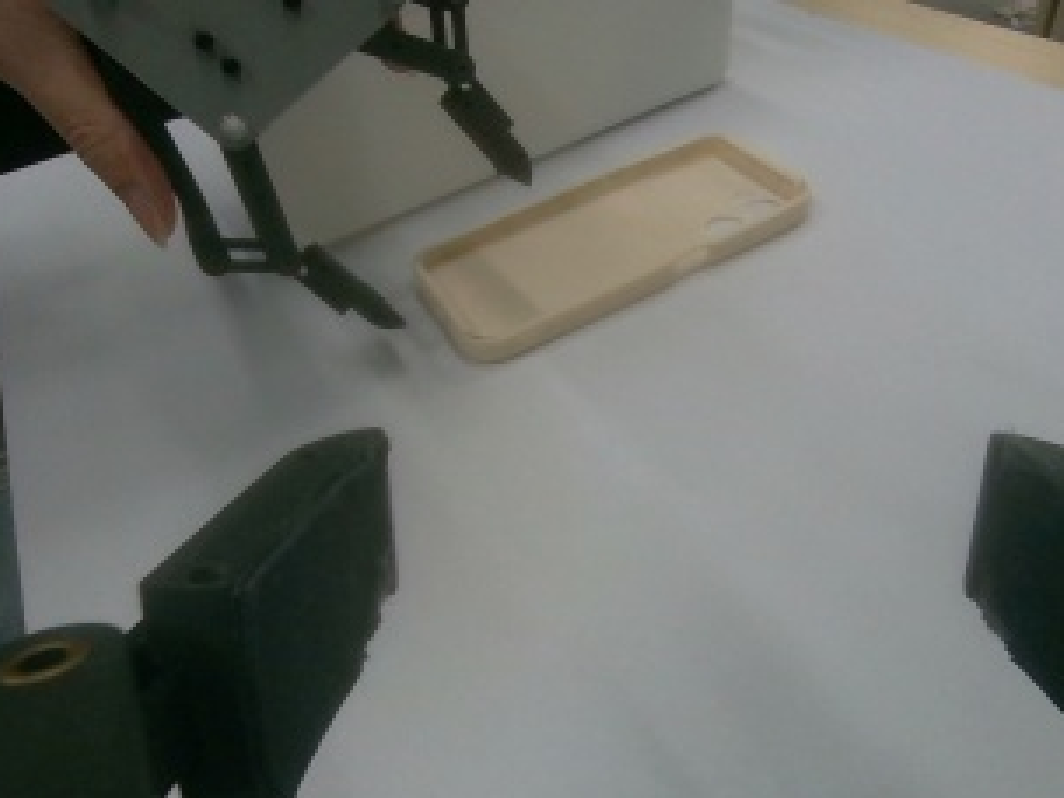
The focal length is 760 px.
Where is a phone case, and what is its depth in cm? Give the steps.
Position in the image: (614, 239)
Endpoints: (436, 318), (784, 169)
Apparent size = sqrt((784 - 436)^2 + (318 - 169)^2) = 379 px
True size ≈ 17.6 cm
Distance from the camera = focal length * true size / apparent size = 760 * 17.6 / 379 = 35.3 cm
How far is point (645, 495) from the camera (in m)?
0.25
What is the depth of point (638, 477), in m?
0.25
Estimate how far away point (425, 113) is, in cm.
34.8
